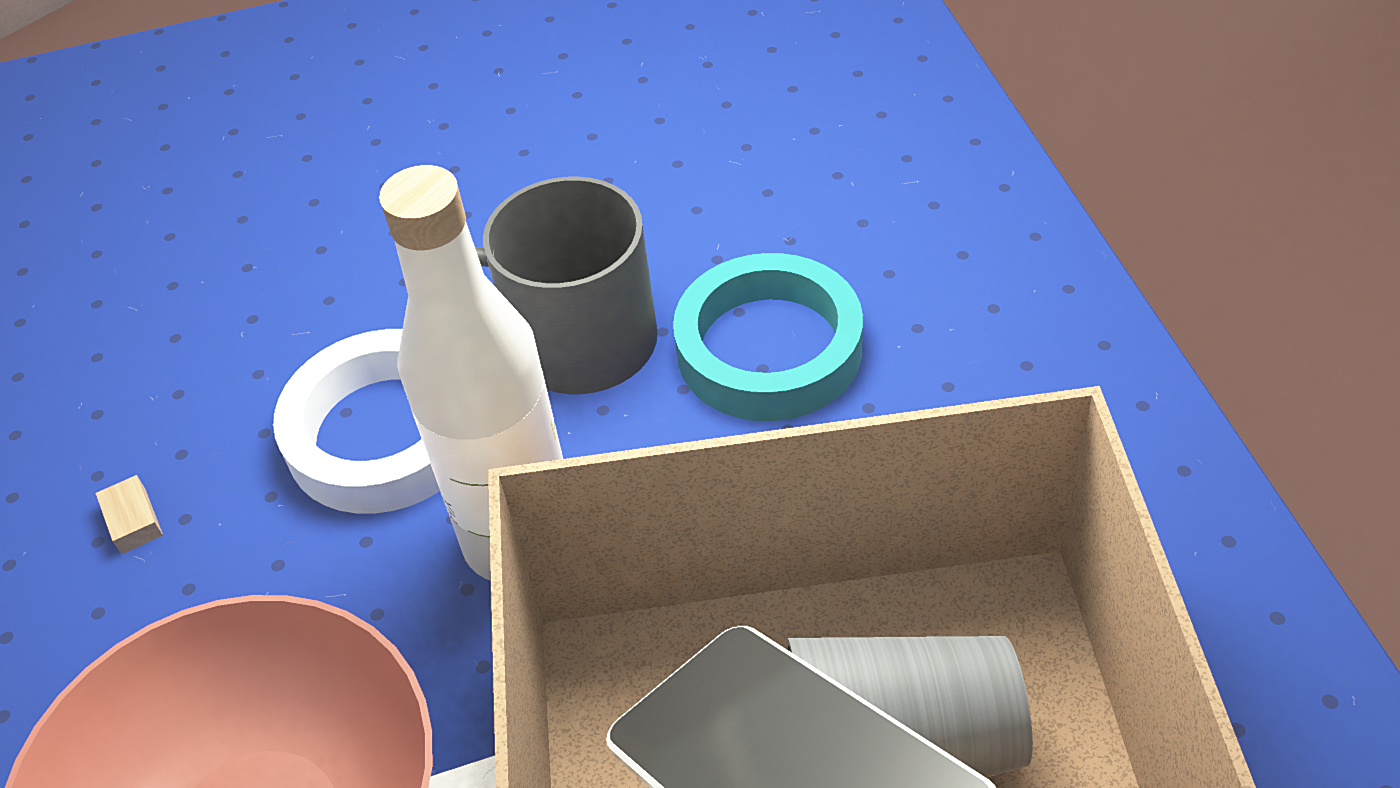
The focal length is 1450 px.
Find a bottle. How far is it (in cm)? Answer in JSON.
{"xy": [463, 357], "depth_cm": 59.8}
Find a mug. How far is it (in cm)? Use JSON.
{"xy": [570, 246], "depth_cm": 81.6}
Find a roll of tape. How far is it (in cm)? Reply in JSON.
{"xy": [309, 412], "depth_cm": 77.4}
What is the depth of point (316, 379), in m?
0.779
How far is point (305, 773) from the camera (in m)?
0.652
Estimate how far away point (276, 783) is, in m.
0.650
